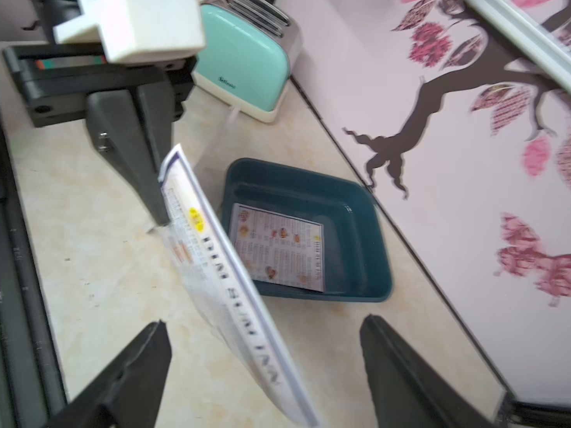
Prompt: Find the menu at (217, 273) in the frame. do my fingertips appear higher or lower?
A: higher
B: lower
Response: B

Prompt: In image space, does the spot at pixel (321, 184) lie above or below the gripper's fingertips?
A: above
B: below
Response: A

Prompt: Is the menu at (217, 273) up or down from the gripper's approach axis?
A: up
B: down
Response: B

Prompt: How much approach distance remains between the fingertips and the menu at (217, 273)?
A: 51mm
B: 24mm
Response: A

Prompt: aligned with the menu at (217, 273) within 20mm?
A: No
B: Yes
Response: A

